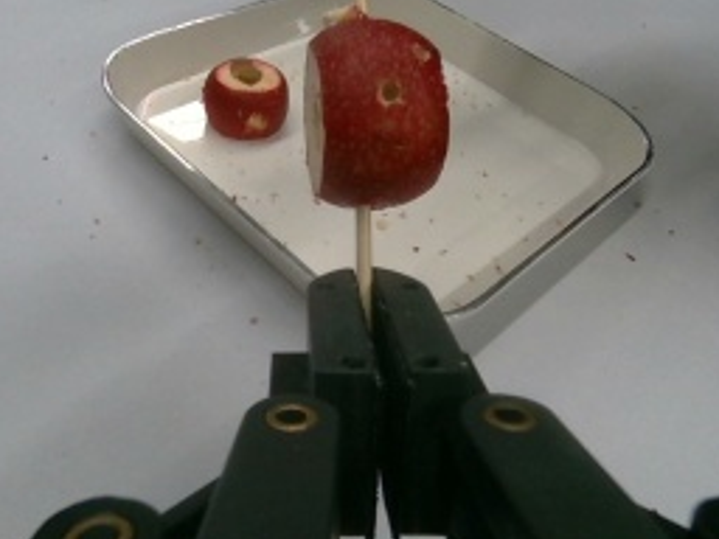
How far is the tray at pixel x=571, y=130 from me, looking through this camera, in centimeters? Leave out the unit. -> 24.5
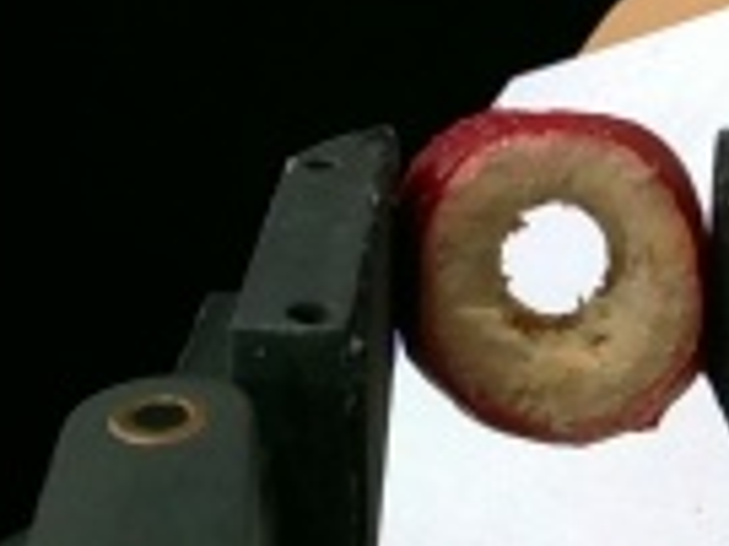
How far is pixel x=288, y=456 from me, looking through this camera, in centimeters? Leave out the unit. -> 7.4
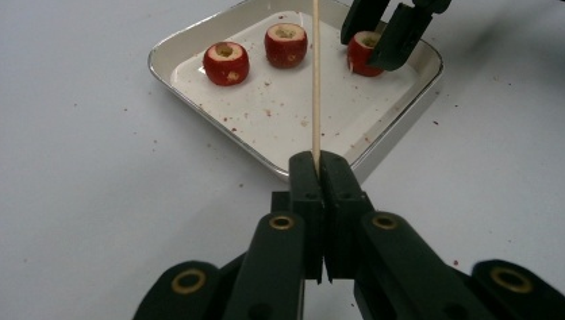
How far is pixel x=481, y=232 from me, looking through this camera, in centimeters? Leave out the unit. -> 14.0
